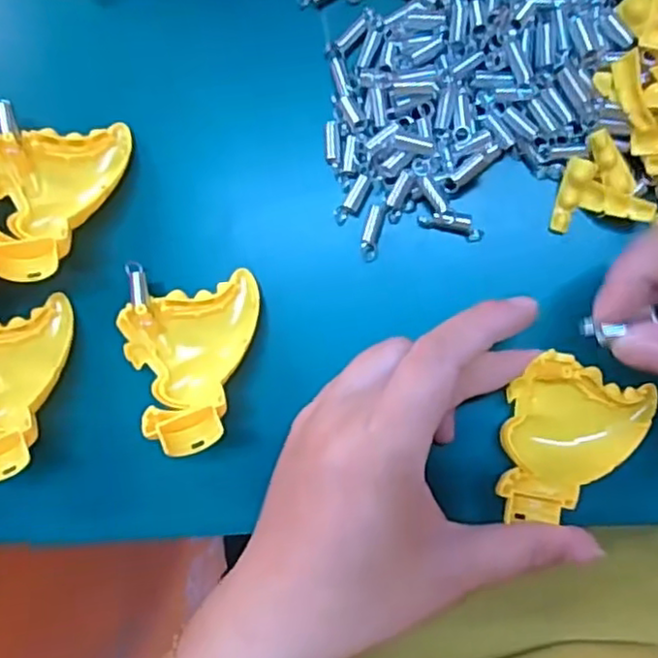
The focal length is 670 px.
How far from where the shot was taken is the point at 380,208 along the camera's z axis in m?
0.280

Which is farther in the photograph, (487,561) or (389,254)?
(389,254)

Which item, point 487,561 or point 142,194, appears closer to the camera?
point 487,561

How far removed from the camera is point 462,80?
0.877 feet

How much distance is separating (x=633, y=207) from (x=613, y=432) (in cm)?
9.1

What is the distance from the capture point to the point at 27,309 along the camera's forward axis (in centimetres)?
29.4

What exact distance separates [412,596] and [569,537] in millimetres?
63

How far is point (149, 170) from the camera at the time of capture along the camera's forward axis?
0.293 metres

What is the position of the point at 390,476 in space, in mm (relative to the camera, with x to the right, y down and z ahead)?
(21, 49, 220)

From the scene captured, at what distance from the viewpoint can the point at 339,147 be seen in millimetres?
282

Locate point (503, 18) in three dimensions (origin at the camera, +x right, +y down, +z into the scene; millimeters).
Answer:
(70, -122, 260)

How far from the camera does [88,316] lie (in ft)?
0.968

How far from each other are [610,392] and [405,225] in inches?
4.27

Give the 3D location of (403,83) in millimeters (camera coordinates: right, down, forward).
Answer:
(31, -99, 268)

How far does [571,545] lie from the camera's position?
0.791ft

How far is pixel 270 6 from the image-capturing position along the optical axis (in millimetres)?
292

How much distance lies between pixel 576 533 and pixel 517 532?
0.023 metres

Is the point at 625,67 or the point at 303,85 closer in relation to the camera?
the point at 625,67

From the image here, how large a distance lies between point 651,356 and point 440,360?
0.227 ft

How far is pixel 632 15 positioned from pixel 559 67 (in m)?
0.032

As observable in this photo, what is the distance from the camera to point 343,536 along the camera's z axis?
21.7 centimetres
